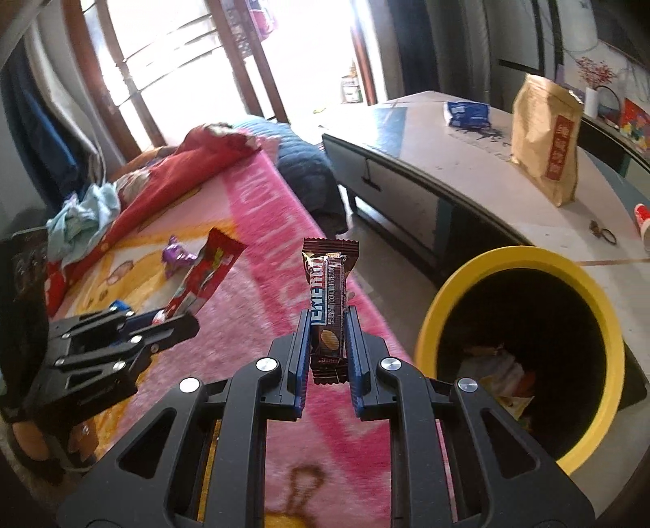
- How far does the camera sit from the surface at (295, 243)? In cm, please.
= 25.7
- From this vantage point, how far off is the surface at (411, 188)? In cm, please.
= 60.3
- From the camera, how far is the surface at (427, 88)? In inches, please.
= 55.0
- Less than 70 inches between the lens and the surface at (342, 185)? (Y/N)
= Y.
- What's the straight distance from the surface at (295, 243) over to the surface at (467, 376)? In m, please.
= 0.364
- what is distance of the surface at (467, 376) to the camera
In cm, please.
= 34.8
